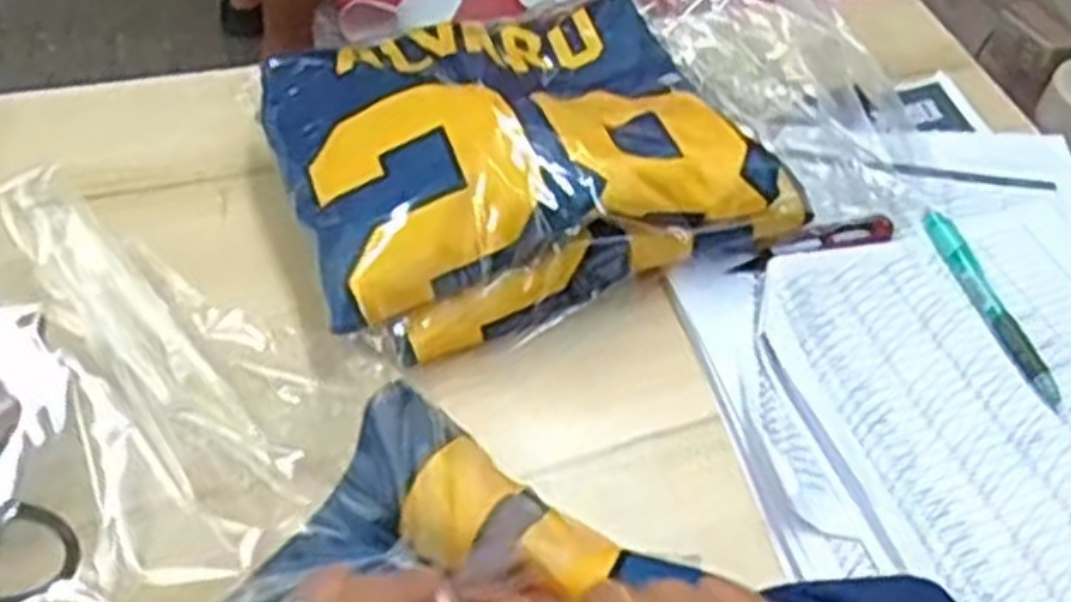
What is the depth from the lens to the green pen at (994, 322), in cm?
61.3
